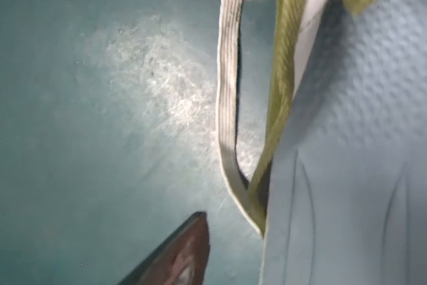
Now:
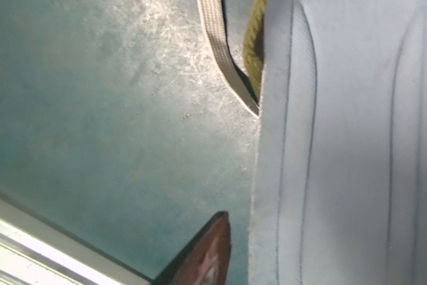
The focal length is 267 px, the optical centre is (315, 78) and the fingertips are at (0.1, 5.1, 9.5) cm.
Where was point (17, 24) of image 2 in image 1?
[58, 121]
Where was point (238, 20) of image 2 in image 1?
[248, 131]
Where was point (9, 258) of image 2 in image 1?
out of view
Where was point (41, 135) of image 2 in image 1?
[48, 222]
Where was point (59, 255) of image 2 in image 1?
out of view
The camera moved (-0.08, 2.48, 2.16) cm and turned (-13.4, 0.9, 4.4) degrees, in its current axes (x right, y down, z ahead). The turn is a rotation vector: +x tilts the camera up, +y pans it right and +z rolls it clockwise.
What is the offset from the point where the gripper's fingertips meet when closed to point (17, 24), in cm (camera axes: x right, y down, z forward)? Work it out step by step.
In image 1: (58, 121)
Lens distortion: small, but non-square pixels can throw off triangulation
Depth by eye ~ 14.0 cm
Right of the camera ~ -15.8 cm
Down from the camera ~ -2.6 cm
Offset = (right, down, depth) - fingertips = (-15.8, -2.6, 14.0) - (0.1, 5.1, 9.5) = (-15.9, -7.7, 4.5) cm
If I closed now, would that point be between the fingertips? no
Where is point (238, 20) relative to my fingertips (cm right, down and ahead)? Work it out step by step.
In image 1: (248, 131)
Lens distortion: small, but non-square pixels can throw off triangulation
Depth by eye ~ 14.9 cm
Right of the camera ~ -4.3 cm
Down from the camera ~ -3.0 cm
Offset = (right, down, depth) - fingertips = (-4.3, -3.0, 14.9) - (0.1, 5.1, 9.5) = (-4.4, -8.1, 5.4) cm
If I closed now, would that point be between the fingertips? no
